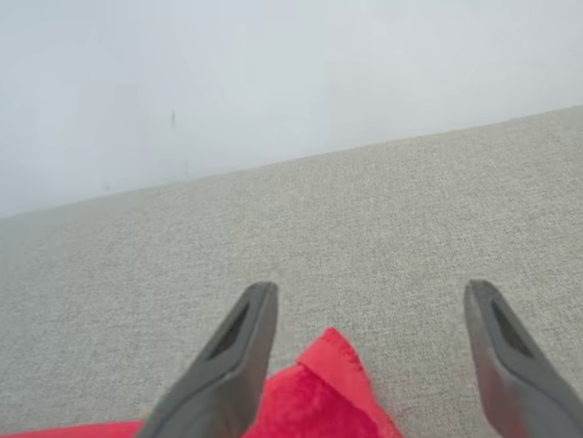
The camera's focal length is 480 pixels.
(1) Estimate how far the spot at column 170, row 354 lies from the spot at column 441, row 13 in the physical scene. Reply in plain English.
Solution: In the real scene, the spot at column 441, row 13 and the spot at column 170, row 354 are separated by 16 inches, point to point.
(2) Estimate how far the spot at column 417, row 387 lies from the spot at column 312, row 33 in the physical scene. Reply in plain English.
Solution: In the real scene, the spot at column 312, row 33 and the spot at column 417, row 387 are separated by 16 inches, point to point.
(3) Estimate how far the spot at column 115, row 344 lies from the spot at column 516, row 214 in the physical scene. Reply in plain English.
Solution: In the real scene, the spot at column 516, row 214 and the spot at column 115, row 344 are separated by 9 inches, point to point.
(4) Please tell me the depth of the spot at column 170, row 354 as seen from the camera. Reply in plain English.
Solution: The camera depth at the spot at column 170, row 354 is 9 inches.
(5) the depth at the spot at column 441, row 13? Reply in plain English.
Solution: The depth of the spot at column 441, row 13 is 18 inches.
